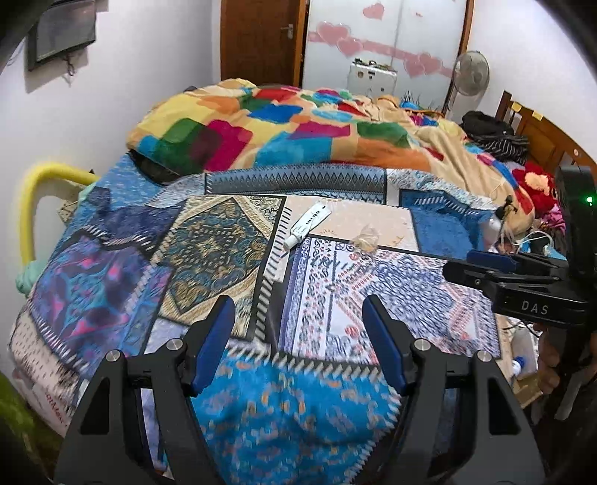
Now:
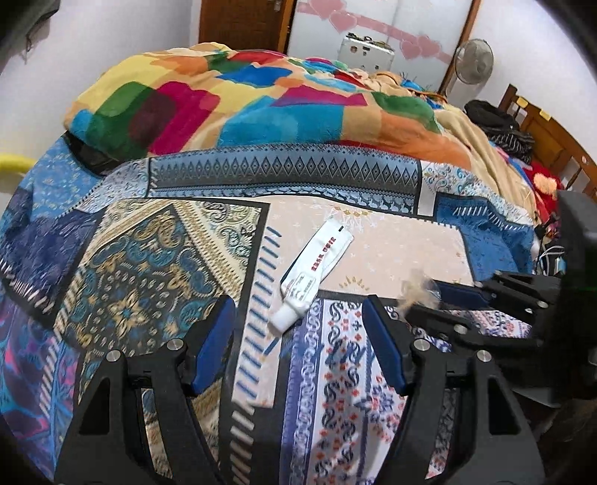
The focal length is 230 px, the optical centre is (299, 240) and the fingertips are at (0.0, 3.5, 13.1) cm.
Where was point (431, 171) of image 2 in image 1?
[394, 175]
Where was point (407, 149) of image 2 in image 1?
[377, 162]
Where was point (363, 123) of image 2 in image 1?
[345, 148]
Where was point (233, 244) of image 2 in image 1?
[266, 215]
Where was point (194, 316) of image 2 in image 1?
[246, 244]
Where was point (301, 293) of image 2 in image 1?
[299, 232]
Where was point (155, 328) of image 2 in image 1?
[225, 251]
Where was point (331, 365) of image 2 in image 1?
[313, 266]
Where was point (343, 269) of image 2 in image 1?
[323, 226]
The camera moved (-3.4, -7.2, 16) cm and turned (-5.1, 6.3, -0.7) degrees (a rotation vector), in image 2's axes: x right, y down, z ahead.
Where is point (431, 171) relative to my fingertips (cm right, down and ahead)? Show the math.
Match in image 1: (394, 175)
Lens distortion: too large to triangulate
Depth ~ 26.6 cm
Right of the camera ~ 18.2 cm
Down from the camera ~ -9.4 cm
From the fingertips = (right, down, depth) - fingertips = (18.2, -9.4, 26.6) - (0.0, 3.5, 13.1) = (18.2, -12.9, 13.5) cm
Between the fingers? no
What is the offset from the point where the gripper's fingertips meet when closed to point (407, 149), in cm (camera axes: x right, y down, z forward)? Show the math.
Match in image 1: (377, 162)
Lens distortion: too large to triangulate
Depth ~ 27.3 cm
Right of the camera ~ 14.9 cm
Down from the camera ~ -12.5 cm
From the fingertips = (right, down, depth) - fingertips = (14.9, -12.5, 27.3) - (0.0, 3.5, 13.1) = (14.9, -16.0, 14.2) cm
Between the fingers? no
